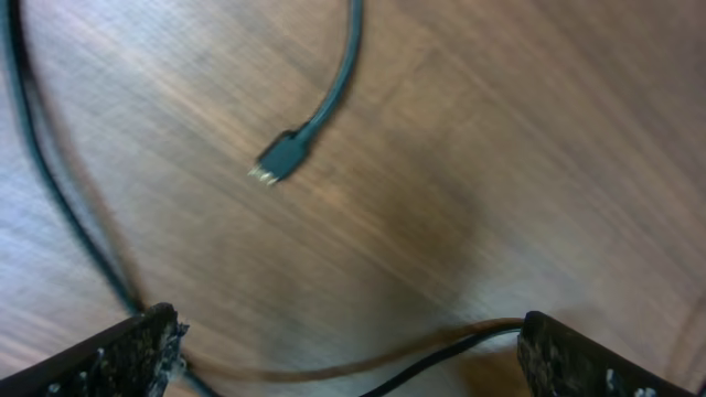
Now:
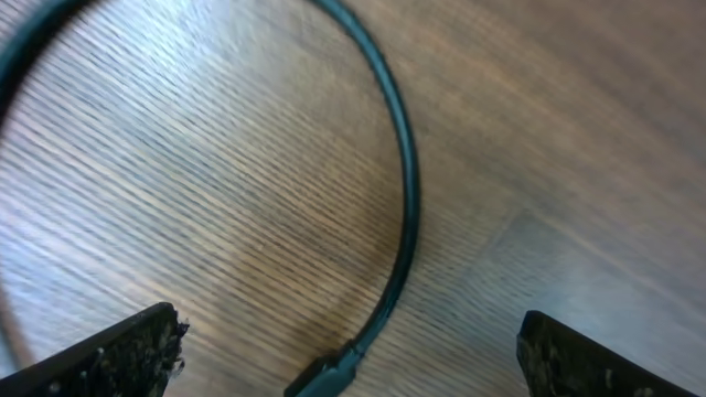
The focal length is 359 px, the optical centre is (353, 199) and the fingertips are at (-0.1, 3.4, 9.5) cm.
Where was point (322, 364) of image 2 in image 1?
[283, 136]
